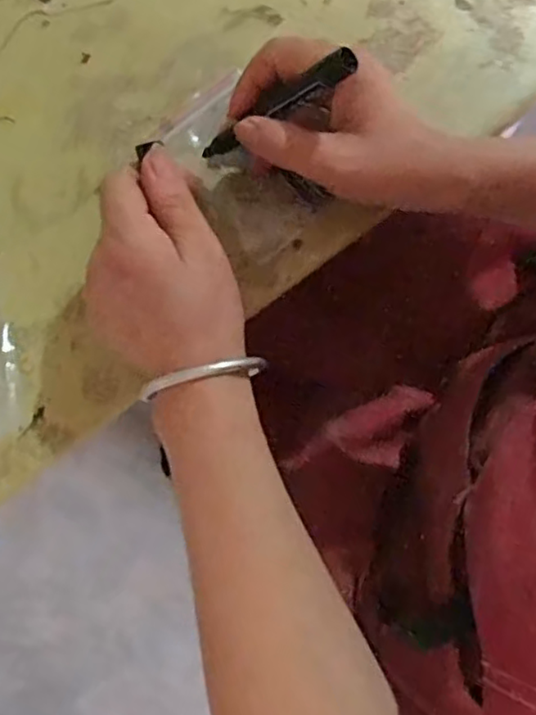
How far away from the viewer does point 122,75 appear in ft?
1.39

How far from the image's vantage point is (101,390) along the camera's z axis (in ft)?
1.30

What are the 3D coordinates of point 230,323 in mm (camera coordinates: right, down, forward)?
(-19, -19, 338)

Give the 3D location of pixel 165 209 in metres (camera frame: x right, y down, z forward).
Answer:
(-0.053, -0.077, 0.332)

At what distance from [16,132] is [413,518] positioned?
396 mm

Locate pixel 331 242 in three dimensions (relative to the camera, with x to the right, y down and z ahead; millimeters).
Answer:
(39, -72, 398)

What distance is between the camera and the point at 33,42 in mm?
434

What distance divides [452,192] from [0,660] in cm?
99.0

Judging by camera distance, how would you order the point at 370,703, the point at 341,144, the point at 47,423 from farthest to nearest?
the point at 47,423 > the point at 341,144 > the point at 370,703

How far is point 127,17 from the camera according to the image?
429 millimetres

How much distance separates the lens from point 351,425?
0.55m

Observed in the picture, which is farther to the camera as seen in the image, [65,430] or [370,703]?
[65,430]

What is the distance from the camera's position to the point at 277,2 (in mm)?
427

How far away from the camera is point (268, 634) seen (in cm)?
30.3

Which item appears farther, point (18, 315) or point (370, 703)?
point (18, 315)

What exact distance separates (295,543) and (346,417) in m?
0.24

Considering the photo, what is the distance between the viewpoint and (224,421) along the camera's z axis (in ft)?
1.08

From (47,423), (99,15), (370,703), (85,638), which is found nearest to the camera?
(370,703)

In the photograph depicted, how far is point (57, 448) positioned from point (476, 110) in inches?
13.22

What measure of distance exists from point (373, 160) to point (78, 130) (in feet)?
0.68

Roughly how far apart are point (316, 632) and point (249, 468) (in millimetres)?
76

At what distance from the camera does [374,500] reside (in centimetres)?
53.6

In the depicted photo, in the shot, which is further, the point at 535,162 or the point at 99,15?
the point at 99,15
